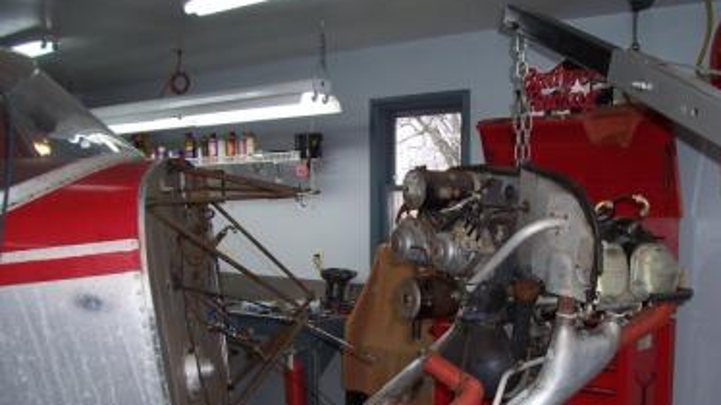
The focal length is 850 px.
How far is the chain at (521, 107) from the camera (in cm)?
240.0
